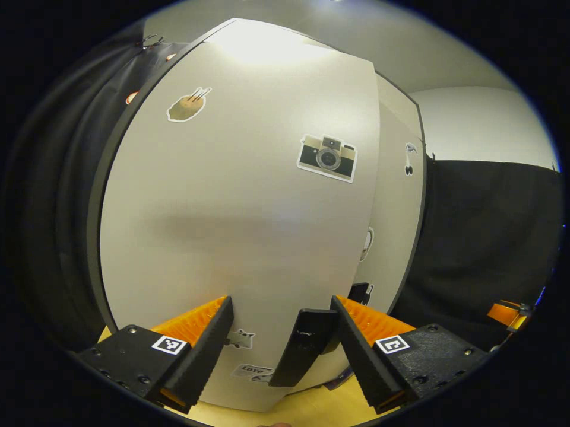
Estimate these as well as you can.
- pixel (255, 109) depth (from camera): 0.138 meters
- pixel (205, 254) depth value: 0.129 meters
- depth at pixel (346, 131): 0.157 meters
